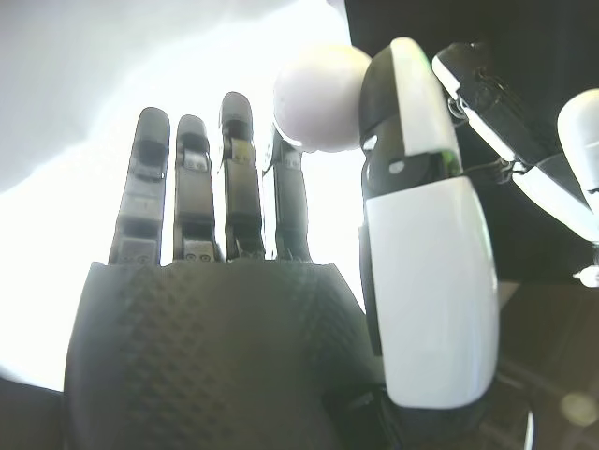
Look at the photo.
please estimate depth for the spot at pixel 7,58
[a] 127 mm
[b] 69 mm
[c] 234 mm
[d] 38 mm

c

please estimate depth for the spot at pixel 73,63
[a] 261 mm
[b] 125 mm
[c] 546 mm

a

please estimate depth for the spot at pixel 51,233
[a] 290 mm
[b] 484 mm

a

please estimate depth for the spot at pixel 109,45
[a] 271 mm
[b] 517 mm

a

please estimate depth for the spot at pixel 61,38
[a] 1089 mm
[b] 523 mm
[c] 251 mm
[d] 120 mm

c

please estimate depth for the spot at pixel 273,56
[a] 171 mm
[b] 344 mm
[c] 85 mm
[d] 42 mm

b

